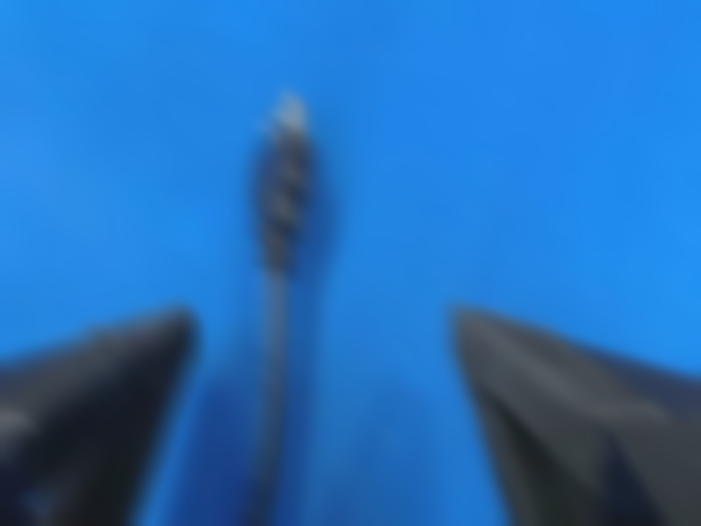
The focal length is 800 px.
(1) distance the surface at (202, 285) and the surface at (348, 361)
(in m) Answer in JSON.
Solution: {"answer_m": 0.038}
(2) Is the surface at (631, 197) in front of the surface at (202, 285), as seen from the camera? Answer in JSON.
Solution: {"answer": false}
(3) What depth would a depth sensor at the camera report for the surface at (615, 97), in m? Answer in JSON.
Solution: {"answer_m": 0.230}
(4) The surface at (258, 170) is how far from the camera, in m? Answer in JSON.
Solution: {"answer_m": 0.194}
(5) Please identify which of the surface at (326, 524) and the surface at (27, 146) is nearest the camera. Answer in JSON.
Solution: {"answer": "surface at (326, 524)"}
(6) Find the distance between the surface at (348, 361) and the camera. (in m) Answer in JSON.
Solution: {"answer_m": 0.178}
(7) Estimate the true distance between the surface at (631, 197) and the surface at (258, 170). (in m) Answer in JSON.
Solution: {"answer_m": 0.098}
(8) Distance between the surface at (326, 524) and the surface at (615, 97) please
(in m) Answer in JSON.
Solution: {"answer_m": 0.146}
